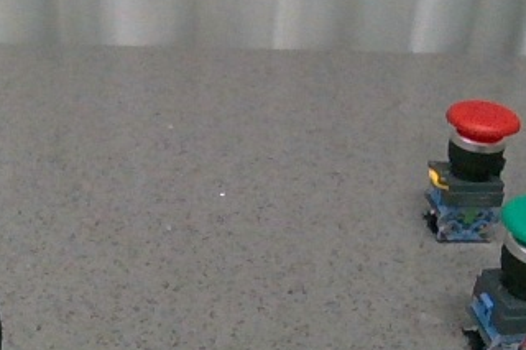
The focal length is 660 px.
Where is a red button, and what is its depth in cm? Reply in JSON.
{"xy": [484, 122], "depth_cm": 34.5}
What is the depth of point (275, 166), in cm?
45.5
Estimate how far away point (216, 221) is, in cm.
39.7
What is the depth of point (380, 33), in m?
0.676
